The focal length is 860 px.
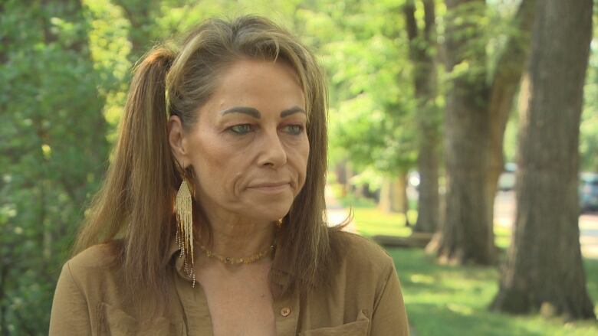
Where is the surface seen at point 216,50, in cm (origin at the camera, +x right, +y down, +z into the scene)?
(-24, -34, 249)

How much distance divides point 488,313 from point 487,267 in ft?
17.4

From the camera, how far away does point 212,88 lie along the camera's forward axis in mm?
2428

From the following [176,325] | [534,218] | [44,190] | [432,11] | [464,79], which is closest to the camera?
[176,325]

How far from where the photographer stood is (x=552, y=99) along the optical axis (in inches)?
347

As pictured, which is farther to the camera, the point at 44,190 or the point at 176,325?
the point at 44,190

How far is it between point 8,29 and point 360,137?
1668cm

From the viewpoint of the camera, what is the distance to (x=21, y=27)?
17.8 feet

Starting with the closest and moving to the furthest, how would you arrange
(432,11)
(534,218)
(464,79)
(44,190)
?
(44,190), (534,218), (464,79), (432,11)

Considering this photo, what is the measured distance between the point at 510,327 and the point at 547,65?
107 inches

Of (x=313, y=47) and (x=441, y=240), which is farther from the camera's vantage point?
(x=441, y=240)

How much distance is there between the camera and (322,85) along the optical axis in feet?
8.70

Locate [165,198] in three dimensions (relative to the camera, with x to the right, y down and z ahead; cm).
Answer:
(-41, 9, 265)

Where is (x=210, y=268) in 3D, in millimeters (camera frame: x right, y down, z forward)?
(-268, 304, 2611)

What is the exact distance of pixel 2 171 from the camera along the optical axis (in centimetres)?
503

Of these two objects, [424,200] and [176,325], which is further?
[424,200]

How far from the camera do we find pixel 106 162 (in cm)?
441

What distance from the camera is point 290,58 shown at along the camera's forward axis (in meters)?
2.46

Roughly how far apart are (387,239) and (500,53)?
572 cm

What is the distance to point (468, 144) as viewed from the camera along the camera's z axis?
564 inches

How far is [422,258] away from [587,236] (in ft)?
30.6

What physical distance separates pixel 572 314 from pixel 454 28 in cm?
675

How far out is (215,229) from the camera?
2637 mm
